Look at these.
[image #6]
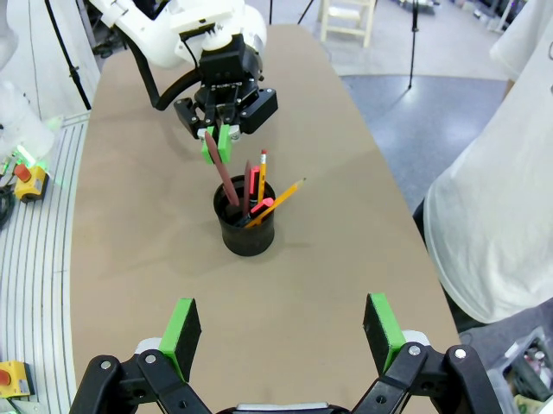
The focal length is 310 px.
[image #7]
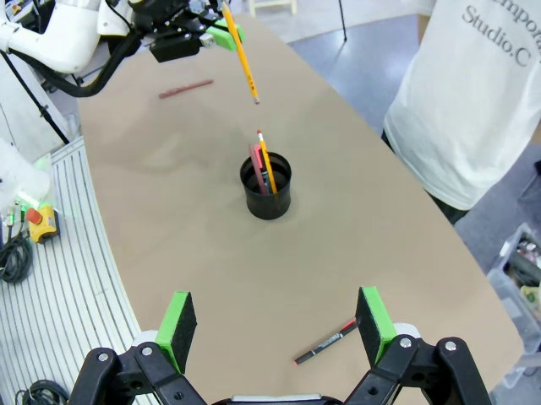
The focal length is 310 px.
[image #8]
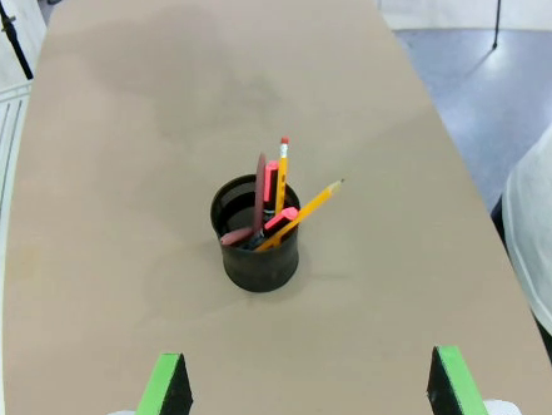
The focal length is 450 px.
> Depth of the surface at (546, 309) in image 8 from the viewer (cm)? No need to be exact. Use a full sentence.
In camera coordinates, the surface at (546, 309) in image 8 has a depth of 55cm.
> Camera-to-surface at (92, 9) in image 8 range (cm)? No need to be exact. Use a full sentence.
The surface at (92, 9) in image 8 lies at roughly 77cm from the camera.
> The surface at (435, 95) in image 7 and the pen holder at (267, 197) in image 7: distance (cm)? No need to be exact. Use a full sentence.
The actual distance between the surface at (435, 95) in image 7 and the pen holder at (267, 197) in image 7 is close to 43cm.
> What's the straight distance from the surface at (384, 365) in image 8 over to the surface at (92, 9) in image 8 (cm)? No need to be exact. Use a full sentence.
The distance from the surface at (384, 365) in image 8 to the surface at (92, 9) in image 8 is 79cm.
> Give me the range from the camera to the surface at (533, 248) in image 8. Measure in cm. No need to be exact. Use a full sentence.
The z-distance from the camera to the surface at (533, 248) in image 8 is 57cm.
